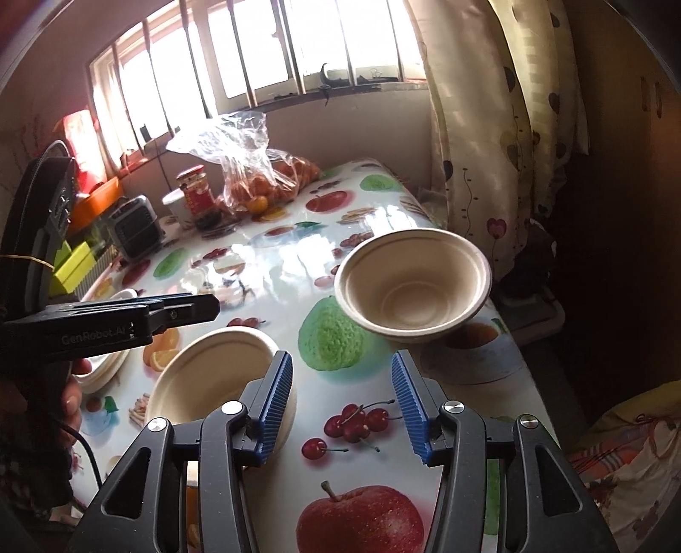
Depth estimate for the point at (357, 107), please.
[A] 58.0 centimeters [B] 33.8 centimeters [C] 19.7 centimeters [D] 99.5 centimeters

[A] 58.0 centimeters

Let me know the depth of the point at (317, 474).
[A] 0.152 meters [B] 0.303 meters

[A] 0.152 meters

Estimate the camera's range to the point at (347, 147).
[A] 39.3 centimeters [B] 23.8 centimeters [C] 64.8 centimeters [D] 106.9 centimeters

[C] 64.8 centimeters

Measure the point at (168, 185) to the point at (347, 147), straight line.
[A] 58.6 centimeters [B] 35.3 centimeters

[A] 58.6 centimeters

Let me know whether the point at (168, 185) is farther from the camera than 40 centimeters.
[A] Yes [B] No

[A] Yes

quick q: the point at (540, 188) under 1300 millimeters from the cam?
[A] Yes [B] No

[A] Yes

